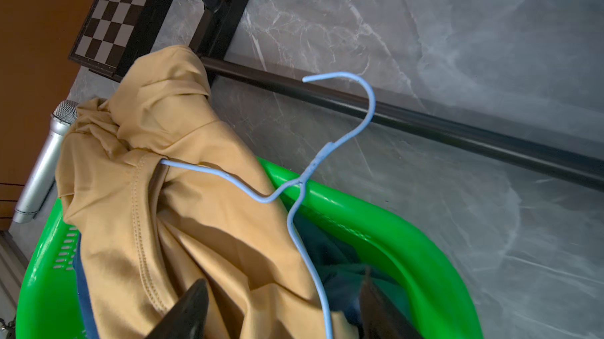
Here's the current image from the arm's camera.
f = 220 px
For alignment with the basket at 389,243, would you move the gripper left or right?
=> Right.
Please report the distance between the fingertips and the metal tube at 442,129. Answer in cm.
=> ~18.2 centimeters.
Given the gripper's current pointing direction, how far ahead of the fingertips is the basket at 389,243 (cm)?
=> ~3.9 centimeters.
